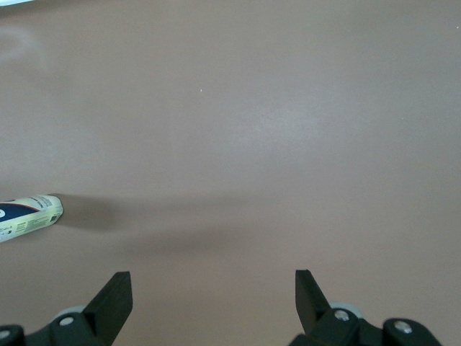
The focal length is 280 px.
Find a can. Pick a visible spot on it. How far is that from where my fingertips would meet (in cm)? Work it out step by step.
Where the fingertips would meet: at (213, 275), depth ~ 16.4 cm
Can: at (23, 215), depth ~ 52.9 cm
Ahead = object depth - fingertip depth = 52.9 - 16.4 = 36.5 cm
Right of the fingertips ~ -38.9 cm
Down from the fingertips ~ 2.0 cm
Straight-line distance = sqrt(ahead**2 + right**2 + down**2) = sqrt(36.5**2 + (-38.9)**2 + 2.0**2) = 53.4 cm
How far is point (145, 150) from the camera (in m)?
0.641
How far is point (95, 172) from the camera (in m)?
0.649
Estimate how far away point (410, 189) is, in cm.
62.5
